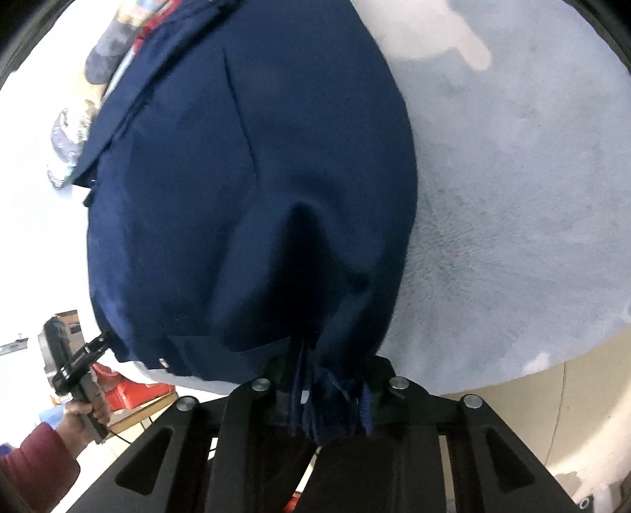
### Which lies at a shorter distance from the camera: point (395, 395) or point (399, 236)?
Point (395, 395) sits closer.

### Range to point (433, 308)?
Its depth is about 91mm.

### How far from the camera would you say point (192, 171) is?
111mm.

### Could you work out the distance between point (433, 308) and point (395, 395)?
It comes to 40mm.

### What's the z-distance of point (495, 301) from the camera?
Somewhere near 76mm.

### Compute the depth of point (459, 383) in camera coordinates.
Point (459, 383) sits about 92mm away.

